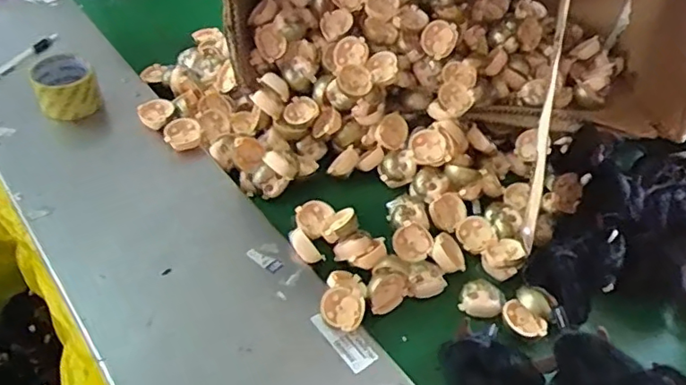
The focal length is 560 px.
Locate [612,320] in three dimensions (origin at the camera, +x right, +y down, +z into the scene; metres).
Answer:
(0.341, 0.163, 0.713)

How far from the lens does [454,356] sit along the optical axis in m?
0.596

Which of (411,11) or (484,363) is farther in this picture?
(411,11)

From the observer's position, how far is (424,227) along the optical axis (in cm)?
70.5

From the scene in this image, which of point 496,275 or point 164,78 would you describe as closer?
point 496,275

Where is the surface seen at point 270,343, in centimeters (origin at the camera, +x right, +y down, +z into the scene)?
(-7.5, 15.7, 58.6)

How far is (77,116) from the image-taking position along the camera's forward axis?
79.0cm

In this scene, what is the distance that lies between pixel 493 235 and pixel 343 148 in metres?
0.239

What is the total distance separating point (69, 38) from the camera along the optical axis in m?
1.025

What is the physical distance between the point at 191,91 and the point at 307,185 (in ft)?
0.838

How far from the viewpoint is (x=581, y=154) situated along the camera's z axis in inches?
28.88

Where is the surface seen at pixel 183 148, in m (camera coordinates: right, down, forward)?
(-0.216, -0.060, 0.762)

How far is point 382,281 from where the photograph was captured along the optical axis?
25.12 inches

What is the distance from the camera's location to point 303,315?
2.002 feet

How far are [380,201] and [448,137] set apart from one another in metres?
0.128

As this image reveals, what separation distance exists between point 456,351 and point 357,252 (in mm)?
156

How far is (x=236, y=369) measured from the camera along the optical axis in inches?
22.15

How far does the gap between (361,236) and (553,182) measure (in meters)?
0.284

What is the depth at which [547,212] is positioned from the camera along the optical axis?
0.741 metres

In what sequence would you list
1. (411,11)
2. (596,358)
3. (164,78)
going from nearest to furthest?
(596,358) < (411,11) < (164,78)

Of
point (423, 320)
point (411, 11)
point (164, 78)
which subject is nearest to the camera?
point (423, 320)

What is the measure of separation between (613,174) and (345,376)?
1.328 feet

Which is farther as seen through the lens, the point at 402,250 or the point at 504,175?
the point at 504,175
